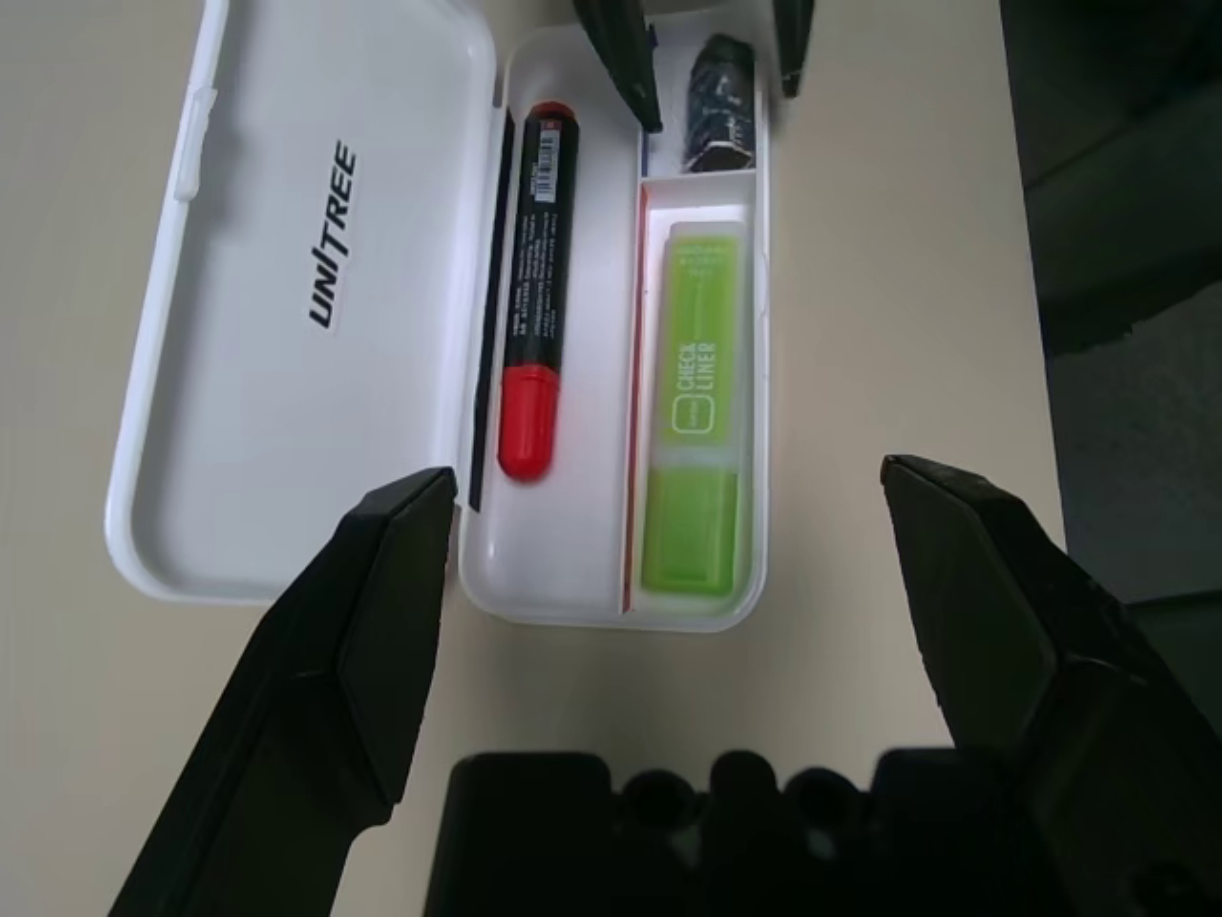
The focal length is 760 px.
In the real world, how wide is the marker at (539, 287), in meters?
0.017 m
How far is the lime-green highlighter at (694, 402) from where the picture was taken, in meters?
0.223 m
Can you measure the lime-green highlighter at (694, 402) to the divider at (644, 384), in meters?
0.018 m
In this picture, how far from the camera is the marker at (539, 287), in meters?
0.233 m
